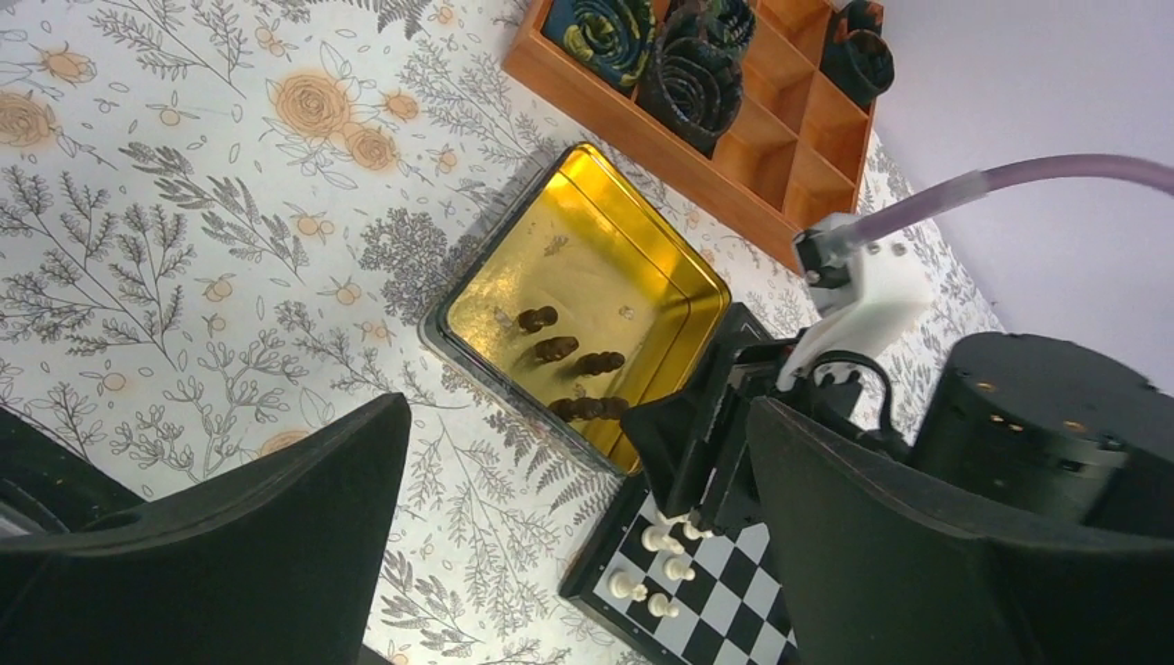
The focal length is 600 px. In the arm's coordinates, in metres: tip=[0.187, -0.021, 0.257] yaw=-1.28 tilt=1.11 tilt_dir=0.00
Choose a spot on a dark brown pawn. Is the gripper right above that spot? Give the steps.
Dark brown pawn: pixel (540, 317)
Where the gripper would land: (379, 423)
Gap right in the image ≈ 0.092 m
Gap up in the image ≈ 0.071 m
Image right, in the arm's axes = (cos(yaw), sin(yaw)) = (cos(-1.28), sin(-1.28)) = (0.287, -0.958)
Image up, in the arm's axes = (-sin(yaw), cos(yaw)) = (0.958, 0.287)
Move = gap right * image right + gap up * image up = 0.092 * (0.287, -0.958) + 0.071 * (0.958, 0.287) = (0.094, -0.068) m
Target = tip + move = (0.187, -0.021) + (0.094, -0.068) = (0.281, -0.089) m
Length of the move = sqrt(0.094^2 + (-0.068)^2) = 0.116 m
Lined up (within 0.02 m)? 0.116 >= 0.02, so no
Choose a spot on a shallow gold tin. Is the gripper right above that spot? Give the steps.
Shallow gold tin: pixel (593, 256)
Where the gripper would land: (379, 423)
Gap right in the image ≈ 0.149 m
Gap up in the image ≈ 0.129 m
Image right, in the arm's axes = (cos(yaw), sin(yaw)) = (cos(-1.28), sin(-1.28)) = (0.287, -0.958)
Image up, in the arm's axes = (-sin(yaw), cos(yaw)) = (0.958, 0.287)
Move = gap right * image right + gap up * image up = 0.149 * (0.287, -0.958) + 0.129 * (0.958, 0.287) = (0.166, -0.106) m
Target = tip + move = (0.187, -0.021) + (0.166, -0.106) = (0.353, -0.127) m
Length of the move = sqrt(0.166^2 + (-0.106)^2) = 0.197 m
Lined up (within 0.02 m)? 0.197 >= 0.02, so no
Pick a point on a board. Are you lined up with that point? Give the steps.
Board: pixel (731, 626)
Where the gripper would land: (379, 423)
Gap right in the image ≈ 0.276 m
Gap up in the image ≈ -0.157 m
Image right, in the arm's axes = (cos(yaw), sin(yaw)) = (cos(-1.28), sin(-1.28)) = (0.287, -0.958)
Image up, in the arm's axes = (-sin(yaw), cos(yaw)) = (0.958, 0.287)
Move = gap right * image right + gap up * image up = 0.276 * (0.287, -0.958) + (-0.157) * (0.958, 0.287) = (-0.071, -0.309) m
Target = tip + move = (0.187, -0.021) + (-0.071, -0.309) = (0.116, -0.330) m
Length of the move = sqrt((-0.071)^2 + (-0.309)^2) = 0.317 m
Lined up (within 0.02 m)? 0.317 >= 0.02, so no
